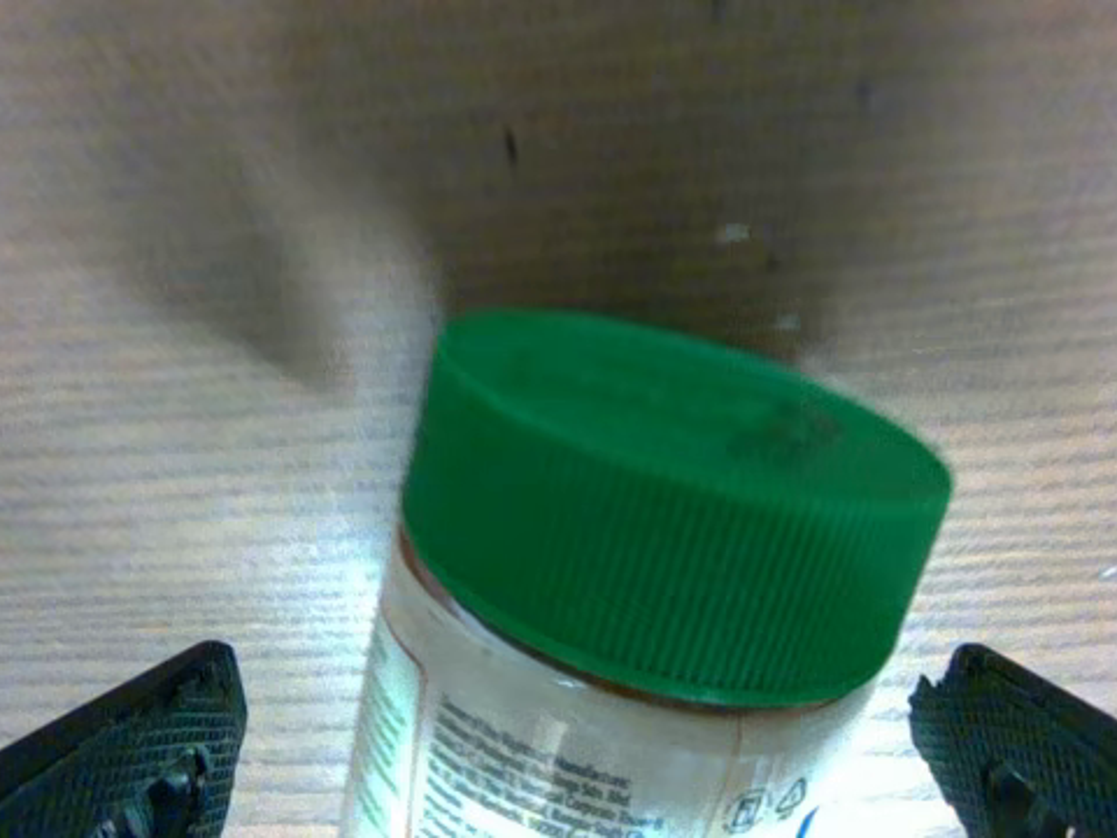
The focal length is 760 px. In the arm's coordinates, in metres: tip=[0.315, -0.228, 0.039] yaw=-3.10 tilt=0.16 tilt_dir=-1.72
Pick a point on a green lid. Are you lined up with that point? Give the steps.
Green lid: pixel (673, 510)
Going straight down, the gripper lands at: (574, 687)
Offset right in the image ≈ 0.009 m
Offset up in the image ≈ 0.029 m
Image right, in the arm's axes = (cos(yaw), sin(yaw)) = (cos(-3.10), sin(-3.10)) = (-0.999, -0.042)
Image up, in the arm's axes = (-sin(yaw), cos(yaw)) = (0.042, -0.999)
Move = offset right · image right + offset up · image up = 0.009 · (-0.999, -0.042) + 0.029 · (0.042, -0.999) = (-0.008, -0.029) m
Target = tip + move = (0.315, -0.228) + (-0.008, -0.029) = (0.307, -0.257) m
Length of the move = √((-0.008)² + (-0.029)²) = 0.030 m
Lined up (within 0.02 m)? 0.030 ≥ 0.02, so no
